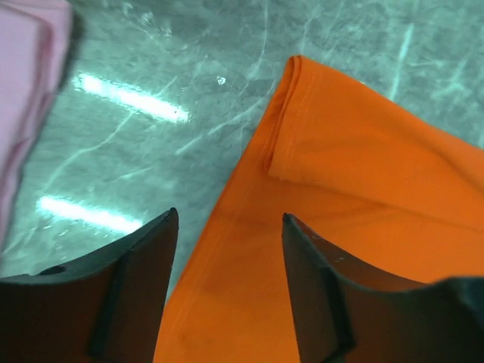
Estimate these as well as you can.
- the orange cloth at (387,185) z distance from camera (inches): 10
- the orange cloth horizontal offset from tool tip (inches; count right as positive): 5
